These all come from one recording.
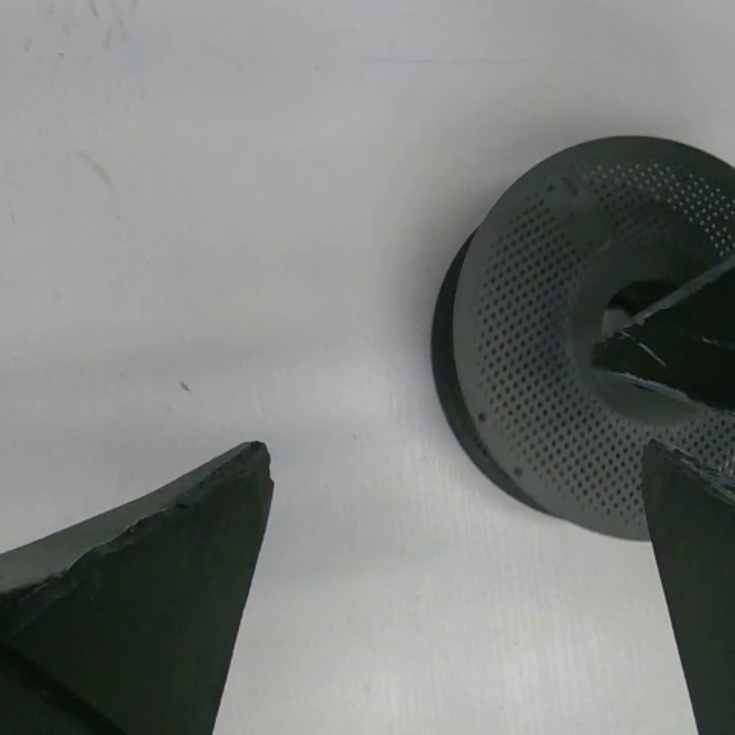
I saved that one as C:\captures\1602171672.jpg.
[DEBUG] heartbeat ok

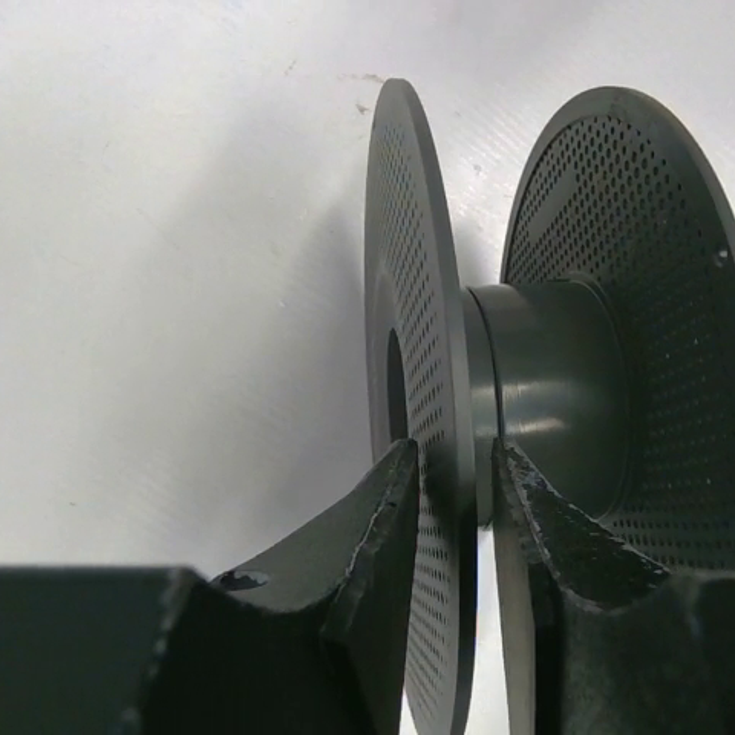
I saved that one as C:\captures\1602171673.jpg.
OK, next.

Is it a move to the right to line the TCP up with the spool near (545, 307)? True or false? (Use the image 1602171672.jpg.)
true
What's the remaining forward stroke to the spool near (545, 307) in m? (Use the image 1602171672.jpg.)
About 0.145 metres, forward only.
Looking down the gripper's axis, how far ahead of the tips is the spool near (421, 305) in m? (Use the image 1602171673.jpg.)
Approximately 0.032 metres.
